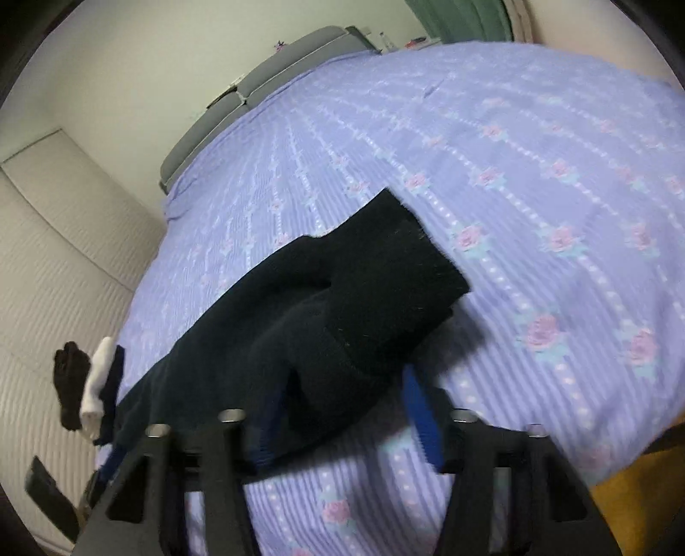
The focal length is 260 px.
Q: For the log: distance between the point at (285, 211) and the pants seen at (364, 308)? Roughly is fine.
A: about 25 cm
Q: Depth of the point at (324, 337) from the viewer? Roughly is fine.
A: about 12 cm
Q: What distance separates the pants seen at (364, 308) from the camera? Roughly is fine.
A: about 11 cm
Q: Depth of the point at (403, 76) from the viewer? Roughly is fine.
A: about 43 cm
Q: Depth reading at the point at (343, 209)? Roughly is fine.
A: about 25 cm
